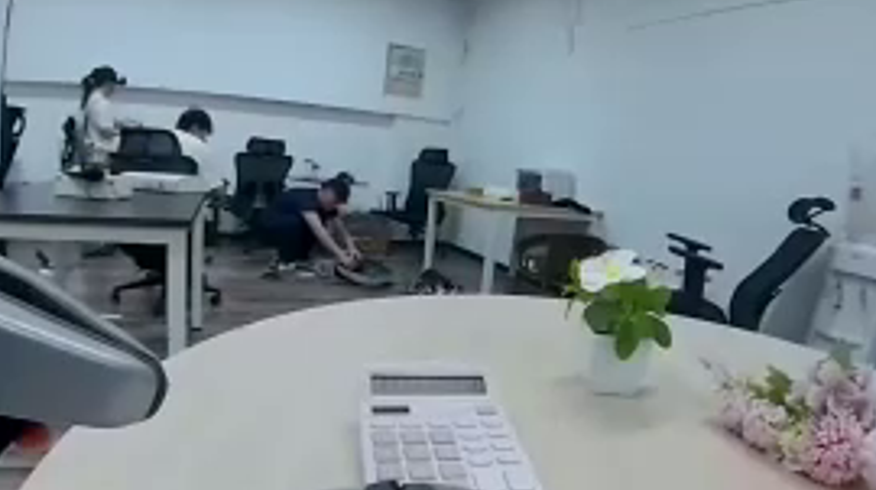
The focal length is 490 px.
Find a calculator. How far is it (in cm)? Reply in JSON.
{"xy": [442, 436], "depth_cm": 35.7}
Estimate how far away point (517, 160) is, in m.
4.577
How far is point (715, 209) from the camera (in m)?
2.726
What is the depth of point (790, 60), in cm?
225.2
